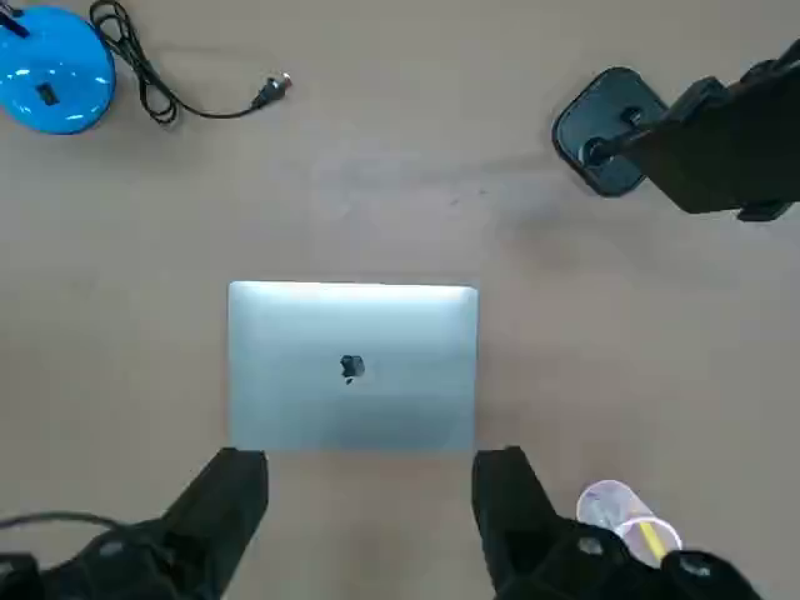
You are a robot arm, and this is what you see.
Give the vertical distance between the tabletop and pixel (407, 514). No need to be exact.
Its height is 0.00 metres.
